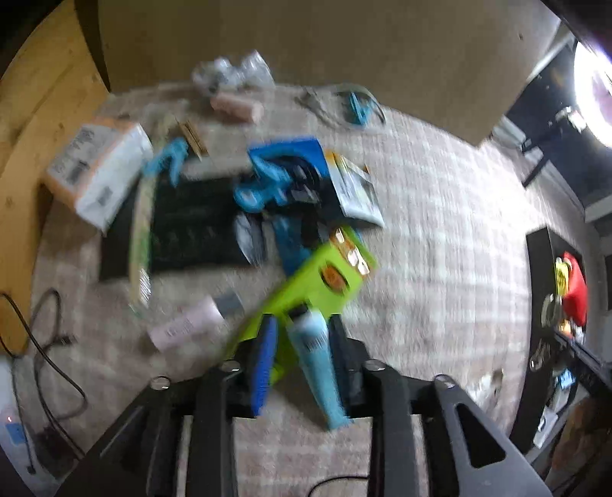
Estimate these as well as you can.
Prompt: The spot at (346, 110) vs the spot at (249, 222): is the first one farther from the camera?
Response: Yes.

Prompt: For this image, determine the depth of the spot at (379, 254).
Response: 192mm.

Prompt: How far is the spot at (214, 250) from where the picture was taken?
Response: 165mm.

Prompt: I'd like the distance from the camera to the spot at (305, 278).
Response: 158mm.

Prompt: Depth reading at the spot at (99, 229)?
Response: 152mm.

